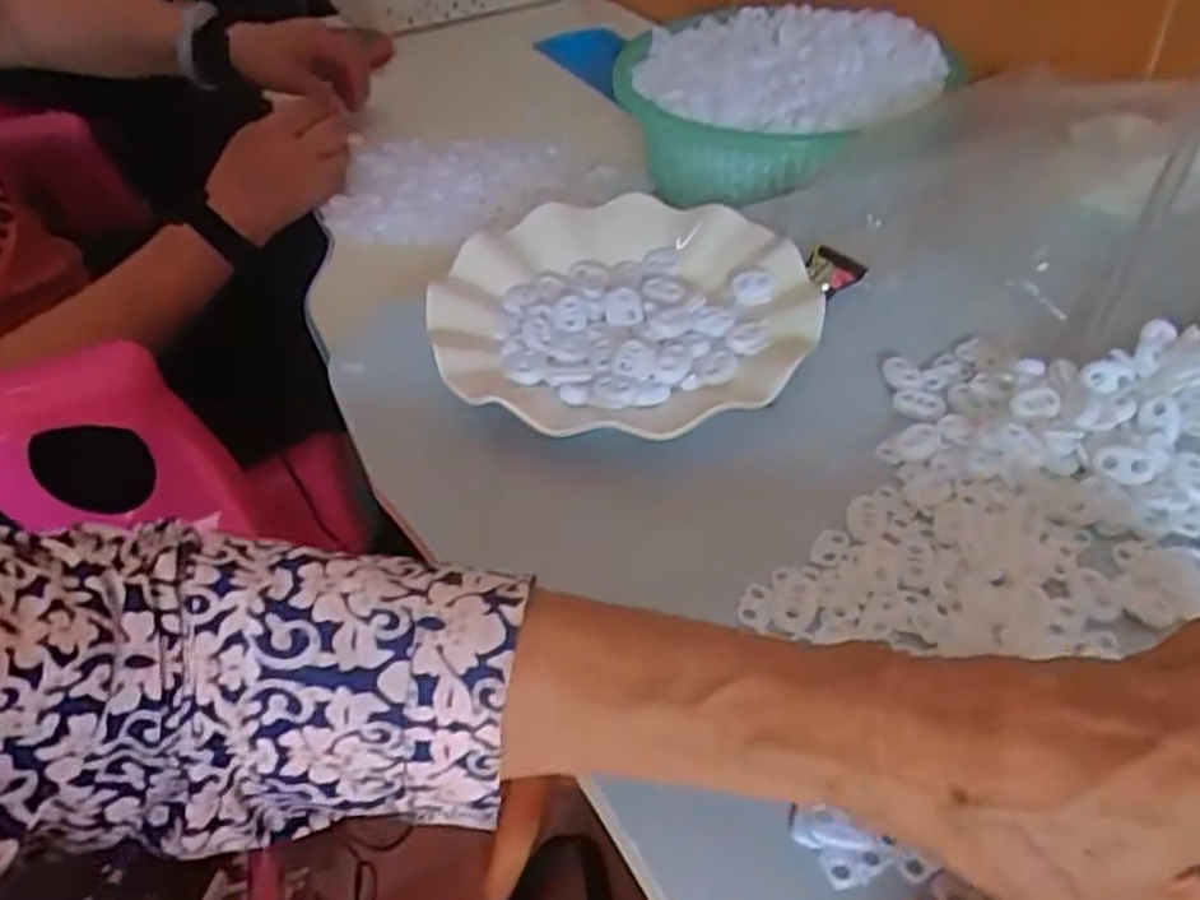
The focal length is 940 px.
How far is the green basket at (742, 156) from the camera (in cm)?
64.1
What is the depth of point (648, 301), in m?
0.438
